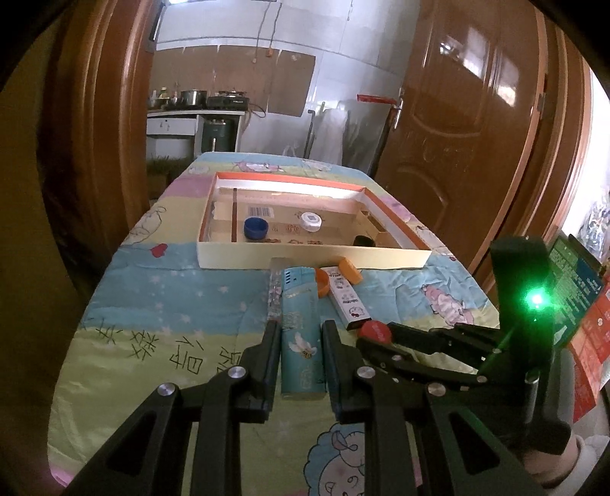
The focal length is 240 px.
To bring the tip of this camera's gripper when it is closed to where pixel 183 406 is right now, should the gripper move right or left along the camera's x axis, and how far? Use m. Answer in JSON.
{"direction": "left", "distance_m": 0.041}

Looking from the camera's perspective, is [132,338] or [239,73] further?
[239,73]

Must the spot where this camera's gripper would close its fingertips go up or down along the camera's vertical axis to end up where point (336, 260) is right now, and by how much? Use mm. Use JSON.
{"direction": "up", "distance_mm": 41}

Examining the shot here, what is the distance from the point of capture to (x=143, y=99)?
0.644ft

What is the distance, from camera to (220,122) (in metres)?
1.459

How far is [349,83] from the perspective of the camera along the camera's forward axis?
67.21 inches

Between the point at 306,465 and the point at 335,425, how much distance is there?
0.036 m

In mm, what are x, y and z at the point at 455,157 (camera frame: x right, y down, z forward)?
(535, -384, 628)

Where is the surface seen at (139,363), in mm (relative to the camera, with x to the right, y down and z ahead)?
(-119, 71, 131)

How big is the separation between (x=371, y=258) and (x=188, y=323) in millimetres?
210

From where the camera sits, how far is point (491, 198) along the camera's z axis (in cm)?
49.3

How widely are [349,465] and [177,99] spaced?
2.008 metres

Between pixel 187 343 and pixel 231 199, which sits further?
pixel 231 199

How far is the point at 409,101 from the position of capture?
0.856 meters

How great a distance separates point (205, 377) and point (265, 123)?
2.187 meters

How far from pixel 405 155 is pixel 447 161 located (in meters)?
0.308

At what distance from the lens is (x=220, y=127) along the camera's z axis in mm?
1481

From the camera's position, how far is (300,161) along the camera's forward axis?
2.189 feet

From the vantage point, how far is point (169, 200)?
32.0 centimetres

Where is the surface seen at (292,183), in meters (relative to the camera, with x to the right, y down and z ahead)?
(-0.019, -0.155, 0.419)

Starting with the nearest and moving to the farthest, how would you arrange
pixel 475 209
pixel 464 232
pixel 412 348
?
pixel 412 348 → pixel 475 209 → pixel 464 232

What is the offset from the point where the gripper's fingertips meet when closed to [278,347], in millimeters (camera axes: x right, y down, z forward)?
(-11, 4, -24)

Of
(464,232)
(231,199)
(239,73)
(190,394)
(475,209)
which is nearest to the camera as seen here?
(190,394)

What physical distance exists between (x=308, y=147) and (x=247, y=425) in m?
2.191

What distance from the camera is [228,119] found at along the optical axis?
1.455m

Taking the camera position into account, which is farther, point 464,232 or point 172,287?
point 464,232

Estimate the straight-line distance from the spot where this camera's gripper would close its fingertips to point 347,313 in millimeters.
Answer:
86
